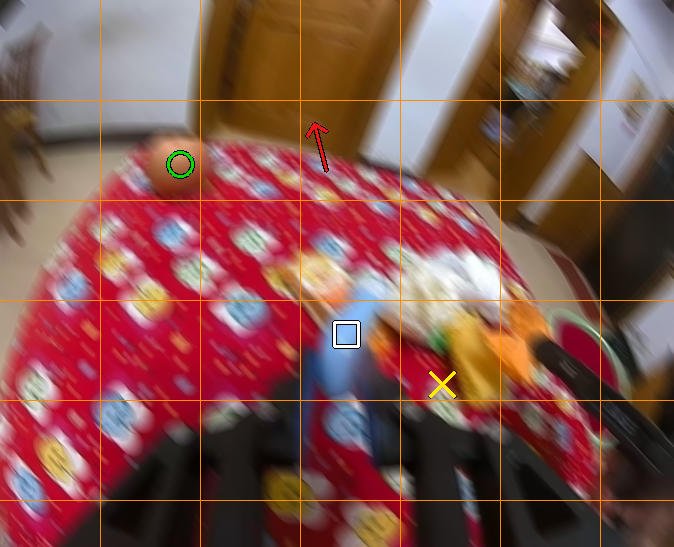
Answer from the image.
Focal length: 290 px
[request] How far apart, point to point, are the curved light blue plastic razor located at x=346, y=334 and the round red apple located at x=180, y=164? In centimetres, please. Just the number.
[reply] 23.4
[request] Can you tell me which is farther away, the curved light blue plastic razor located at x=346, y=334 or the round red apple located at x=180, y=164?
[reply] round red apple
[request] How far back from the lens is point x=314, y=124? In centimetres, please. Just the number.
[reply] 154.3
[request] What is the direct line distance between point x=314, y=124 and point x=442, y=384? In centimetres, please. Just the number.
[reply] 168.3
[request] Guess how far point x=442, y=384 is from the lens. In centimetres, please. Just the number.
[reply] 19.8
